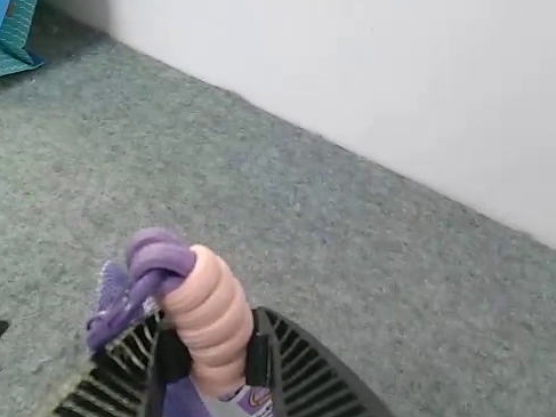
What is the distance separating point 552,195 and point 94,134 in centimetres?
41.9

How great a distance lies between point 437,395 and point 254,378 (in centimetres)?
30.0

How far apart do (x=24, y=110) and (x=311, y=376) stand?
501 millimetres

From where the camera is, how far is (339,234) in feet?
1.488

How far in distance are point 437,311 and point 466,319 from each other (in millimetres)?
23

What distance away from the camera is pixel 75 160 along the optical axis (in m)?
0.473

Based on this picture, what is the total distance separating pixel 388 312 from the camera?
0.408 m

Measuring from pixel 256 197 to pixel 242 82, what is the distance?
0.149m

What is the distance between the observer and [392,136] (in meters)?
0.497

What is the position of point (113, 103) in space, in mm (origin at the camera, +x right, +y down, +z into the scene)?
(-170, -109, 529)

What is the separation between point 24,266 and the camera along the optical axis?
39.4 centimetres

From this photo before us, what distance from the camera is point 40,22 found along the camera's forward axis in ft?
1.993

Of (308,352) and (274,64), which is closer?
(308,352)

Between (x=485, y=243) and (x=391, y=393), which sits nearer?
(x=391, y=393)

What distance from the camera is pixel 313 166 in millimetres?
505

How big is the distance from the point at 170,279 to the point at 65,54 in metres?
0.555

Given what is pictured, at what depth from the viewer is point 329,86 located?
0.498m

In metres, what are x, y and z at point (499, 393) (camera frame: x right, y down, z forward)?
(0.159, 0.133, 0.376)

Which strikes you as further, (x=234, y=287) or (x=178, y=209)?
(x=178, y=209)

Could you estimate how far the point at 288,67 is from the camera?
0.511 metres

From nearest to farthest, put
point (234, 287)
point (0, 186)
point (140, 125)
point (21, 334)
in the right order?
point (234, 287) → point (21, 334) → point (0, 186) → point (140, 125)

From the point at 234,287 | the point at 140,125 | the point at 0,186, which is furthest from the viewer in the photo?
the point at 140,125

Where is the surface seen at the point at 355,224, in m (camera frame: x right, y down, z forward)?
(0.069, 0.014, 0.463)
